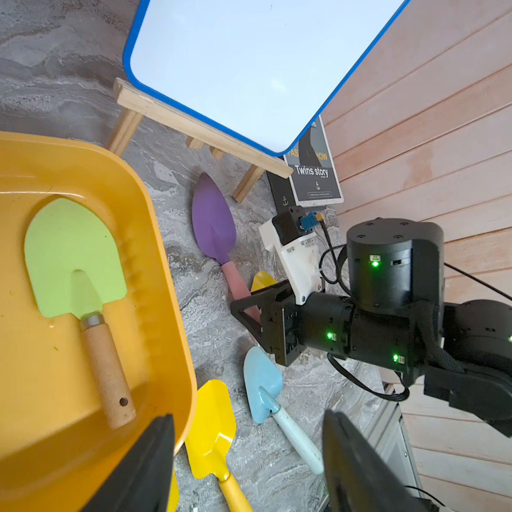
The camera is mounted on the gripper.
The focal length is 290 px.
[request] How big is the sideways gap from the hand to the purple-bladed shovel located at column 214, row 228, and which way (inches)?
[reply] left: 1.7 in
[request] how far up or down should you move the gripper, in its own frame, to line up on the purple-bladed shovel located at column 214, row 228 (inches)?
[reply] down: 1.8 in
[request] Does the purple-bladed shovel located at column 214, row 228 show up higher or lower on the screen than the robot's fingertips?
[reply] higher
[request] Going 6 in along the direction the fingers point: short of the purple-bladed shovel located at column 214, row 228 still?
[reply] yes
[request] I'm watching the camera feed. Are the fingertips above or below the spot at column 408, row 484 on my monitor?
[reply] above
